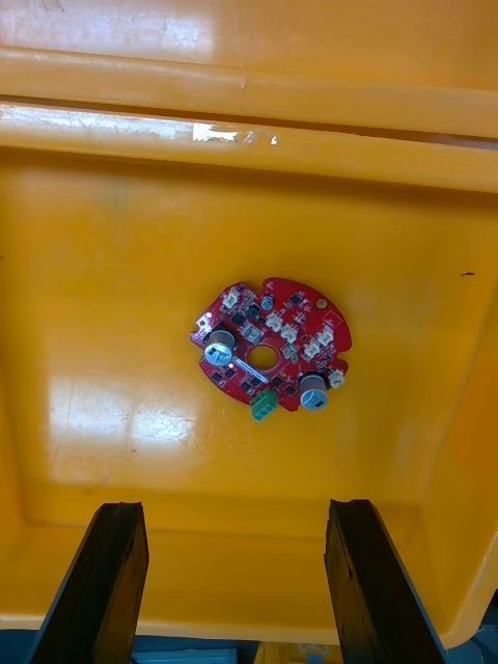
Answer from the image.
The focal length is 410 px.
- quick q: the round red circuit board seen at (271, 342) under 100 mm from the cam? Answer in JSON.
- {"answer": false}
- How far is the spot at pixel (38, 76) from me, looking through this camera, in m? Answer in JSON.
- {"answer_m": 0.141}
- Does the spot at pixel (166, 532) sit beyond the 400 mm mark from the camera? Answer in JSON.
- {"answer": false}
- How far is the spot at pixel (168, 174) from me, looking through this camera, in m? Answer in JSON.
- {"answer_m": 0.213}
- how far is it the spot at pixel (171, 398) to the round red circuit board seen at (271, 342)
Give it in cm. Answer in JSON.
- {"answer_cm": 7.9}
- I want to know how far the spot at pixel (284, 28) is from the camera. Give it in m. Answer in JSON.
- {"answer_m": 0.189}
